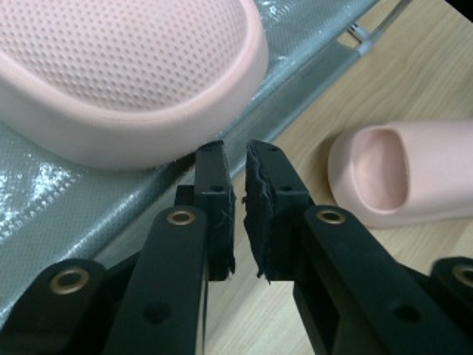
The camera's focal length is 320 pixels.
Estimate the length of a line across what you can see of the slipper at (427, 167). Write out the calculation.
Physical size ≈ 9.4 cm
Opposite edges: (426, 122), (430, 221)
Apparent size = √((430 - 426)² + (221 - 122)²) = 99 px
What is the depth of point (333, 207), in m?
0.080
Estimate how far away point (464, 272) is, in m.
0.061
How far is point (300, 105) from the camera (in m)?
0.340
